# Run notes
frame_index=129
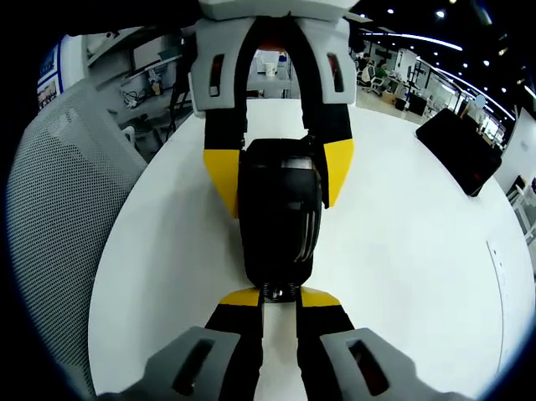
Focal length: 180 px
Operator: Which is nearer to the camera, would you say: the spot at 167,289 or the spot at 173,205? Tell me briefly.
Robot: Closer: the spot at 167,289
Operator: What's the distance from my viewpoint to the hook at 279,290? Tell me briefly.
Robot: It's roughly 111 millimetres from the lens.
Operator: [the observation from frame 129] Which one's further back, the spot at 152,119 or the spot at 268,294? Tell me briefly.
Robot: The spot at 152,119 is the farther one.
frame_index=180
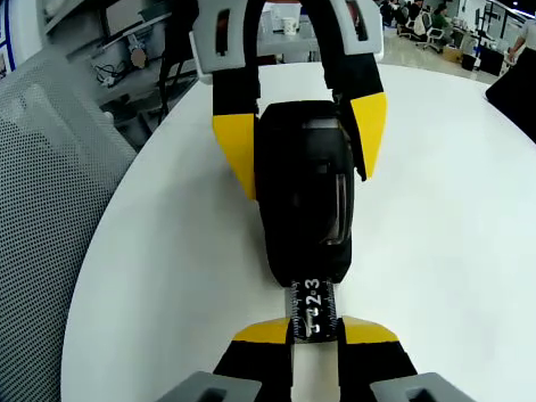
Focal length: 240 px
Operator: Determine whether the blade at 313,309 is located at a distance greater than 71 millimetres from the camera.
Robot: yep
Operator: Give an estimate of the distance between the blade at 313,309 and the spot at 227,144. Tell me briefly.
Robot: Estimated: 94 millimetres.
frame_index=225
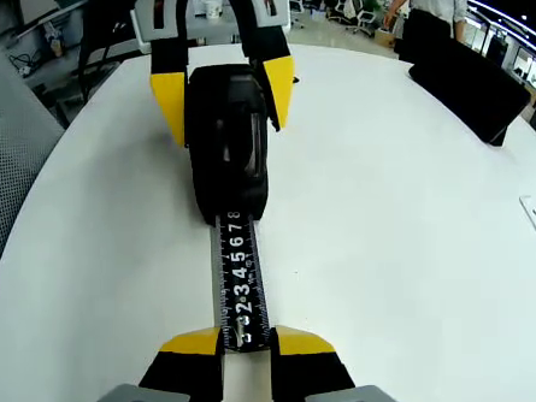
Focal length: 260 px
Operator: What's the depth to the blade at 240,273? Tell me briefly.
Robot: I'd estimate 132 millimetres.
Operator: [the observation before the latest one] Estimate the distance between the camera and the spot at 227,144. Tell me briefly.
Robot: 116 millimetres.
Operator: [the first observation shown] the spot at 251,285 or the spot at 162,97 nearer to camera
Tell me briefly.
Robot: That would be the spot at 251,285.
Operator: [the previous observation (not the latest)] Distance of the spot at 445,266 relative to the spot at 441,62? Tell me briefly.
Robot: 4394 millimetres
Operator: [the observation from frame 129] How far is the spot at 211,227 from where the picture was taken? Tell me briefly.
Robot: Its depth is about 160 millimetres.
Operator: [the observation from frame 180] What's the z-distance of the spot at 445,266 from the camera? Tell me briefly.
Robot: Somewhere near 124 millimetres.
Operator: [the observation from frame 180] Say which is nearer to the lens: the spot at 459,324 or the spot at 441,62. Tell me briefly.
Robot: The spot at 459,324 is nearer.
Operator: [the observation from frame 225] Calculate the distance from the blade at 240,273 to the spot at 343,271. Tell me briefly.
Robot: The distance is about 65 millimetres.
